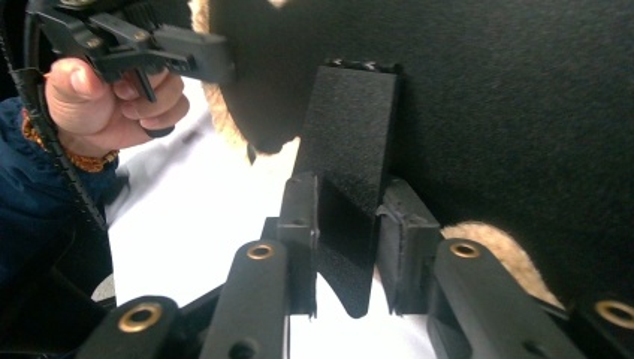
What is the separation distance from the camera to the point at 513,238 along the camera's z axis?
3.39 inches

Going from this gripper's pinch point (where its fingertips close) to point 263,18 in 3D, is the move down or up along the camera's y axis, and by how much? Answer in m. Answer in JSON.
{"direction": "up", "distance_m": 0.084}

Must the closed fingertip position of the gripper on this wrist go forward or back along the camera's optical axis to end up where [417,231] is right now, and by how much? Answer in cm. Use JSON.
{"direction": "back", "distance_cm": 3.8}

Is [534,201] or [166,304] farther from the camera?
[534,201]

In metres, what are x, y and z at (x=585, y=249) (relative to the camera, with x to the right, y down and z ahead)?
(0.063, 0.016, 0.076)

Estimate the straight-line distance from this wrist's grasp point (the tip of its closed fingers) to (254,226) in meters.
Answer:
0.090

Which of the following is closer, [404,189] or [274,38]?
[404,189]

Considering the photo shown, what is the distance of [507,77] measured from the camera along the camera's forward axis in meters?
0.100

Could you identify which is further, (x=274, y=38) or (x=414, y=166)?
(x=274, y=38)

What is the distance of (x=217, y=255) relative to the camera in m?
0.193

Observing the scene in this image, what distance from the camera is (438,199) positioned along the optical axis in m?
0.098

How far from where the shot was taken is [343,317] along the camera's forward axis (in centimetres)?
13.1

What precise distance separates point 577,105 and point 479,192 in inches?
1.48

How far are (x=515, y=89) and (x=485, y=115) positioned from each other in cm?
2.4

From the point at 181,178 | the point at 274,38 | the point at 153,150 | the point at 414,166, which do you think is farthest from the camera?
the point at 153,150

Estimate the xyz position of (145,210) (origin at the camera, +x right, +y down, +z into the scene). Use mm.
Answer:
(-143, 26, 272)

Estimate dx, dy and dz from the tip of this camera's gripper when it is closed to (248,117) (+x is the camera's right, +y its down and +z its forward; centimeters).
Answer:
(-4.7, -4.2, 7.3)

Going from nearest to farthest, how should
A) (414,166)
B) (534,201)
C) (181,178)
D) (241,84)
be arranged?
1. (534,201)
2. (414,166)
3. (241,84)
4. (181,178)

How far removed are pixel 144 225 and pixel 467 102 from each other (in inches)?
10.02

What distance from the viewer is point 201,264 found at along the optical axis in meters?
0.197

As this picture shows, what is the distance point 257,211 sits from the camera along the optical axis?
0.635 feet

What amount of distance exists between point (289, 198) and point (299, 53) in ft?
0.294

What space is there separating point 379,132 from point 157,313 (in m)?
0.070

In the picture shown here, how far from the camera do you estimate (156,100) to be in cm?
21.8

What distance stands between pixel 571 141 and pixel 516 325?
5.6 cm

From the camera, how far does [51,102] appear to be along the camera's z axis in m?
0.220

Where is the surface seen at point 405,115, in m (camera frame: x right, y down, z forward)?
(0.028, -0.019, 0.100)
